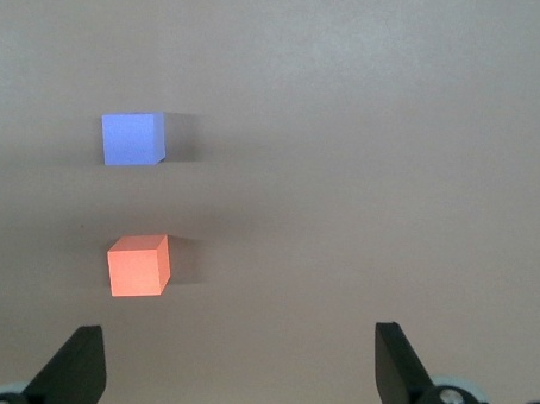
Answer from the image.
What's the approach-axis offset to the blue block at pixel 133,136 from the fingertips? [m] Just the number.
0.39
I'd like the distance from the camera to the orange block at pixel 139,258. [m] Just the number.
0.57
Operator check: the orange block at pixel 139,258 left or right of TCP?
left
For the blue block at pixel 133,136, give the up-or-down offset from the gripper's boresight in the wrist image. [m] Just the number. Use signs: + is down.
-0.05
For alignment with the blue block at pixel 133,136, what lateral step should the arm take? [m] Just the number. Use signs: + is right.
-0.15
